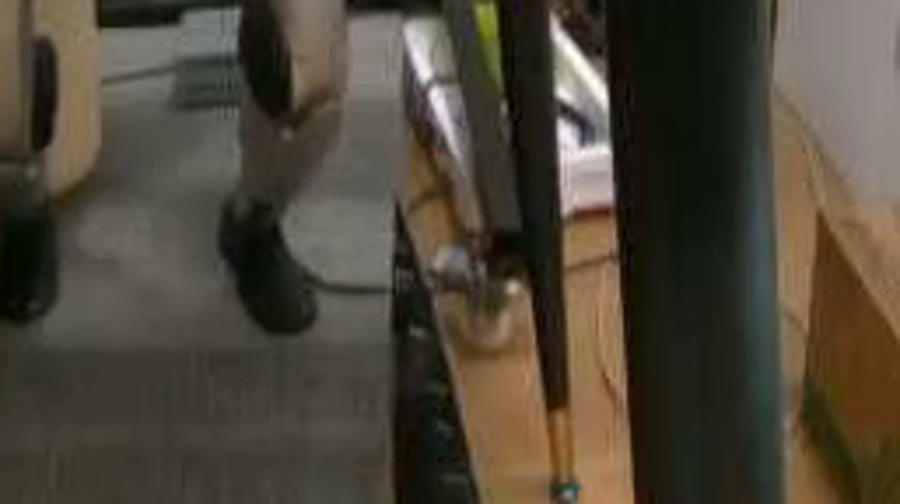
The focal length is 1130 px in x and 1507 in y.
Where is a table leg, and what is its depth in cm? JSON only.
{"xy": [691, 152], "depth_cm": 30.6}
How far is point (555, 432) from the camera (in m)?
1.16
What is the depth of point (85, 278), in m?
1.35
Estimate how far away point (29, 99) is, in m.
1.11
